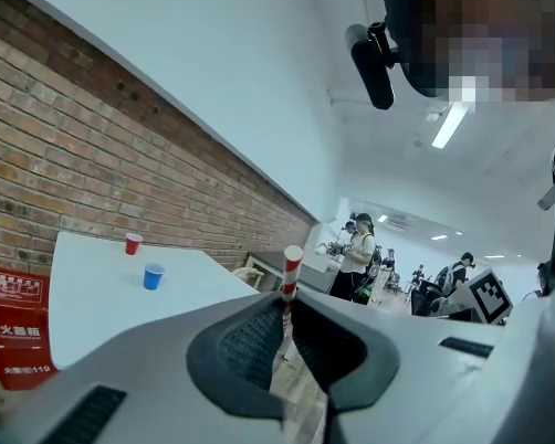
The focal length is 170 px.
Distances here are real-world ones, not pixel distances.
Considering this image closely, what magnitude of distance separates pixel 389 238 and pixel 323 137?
12.946 ft

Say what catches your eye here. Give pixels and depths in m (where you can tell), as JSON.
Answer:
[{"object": "white table", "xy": [101, 294]}, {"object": "blue cup", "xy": [154, 277], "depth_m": 0.489}, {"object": "red cup", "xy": [132, 243], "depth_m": 0.606}, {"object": "straw", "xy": [293, 263]}]

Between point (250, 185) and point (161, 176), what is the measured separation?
0.717m

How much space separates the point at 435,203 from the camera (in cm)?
239.4

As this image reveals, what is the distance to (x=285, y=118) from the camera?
121.5 cm

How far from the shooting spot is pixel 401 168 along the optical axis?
2.683 meters

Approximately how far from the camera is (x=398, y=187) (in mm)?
2722

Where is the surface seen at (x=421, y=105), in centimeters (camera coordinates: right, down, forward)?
(159.0, -128.1, 122.3)

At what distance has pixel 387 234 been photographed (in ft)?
14.341

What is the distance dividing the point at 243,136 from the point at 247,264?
120.8 centimetres

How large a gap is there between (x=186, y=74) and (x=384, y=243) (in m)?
5.422

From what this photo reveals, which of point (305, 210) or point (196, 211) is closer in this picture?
point (196, 211)

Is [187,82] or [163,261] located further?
[163,261]

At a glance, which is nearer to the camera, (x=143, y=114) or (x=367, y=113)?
(x=143, y=114)

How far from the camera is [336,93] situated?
166.8cm

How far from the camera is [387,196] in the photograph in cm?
282.6

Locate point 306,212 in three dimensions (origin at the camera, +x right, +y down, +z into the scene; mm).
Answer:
(446, -142, 2516)

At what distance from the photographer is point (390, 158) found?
109.38 inches
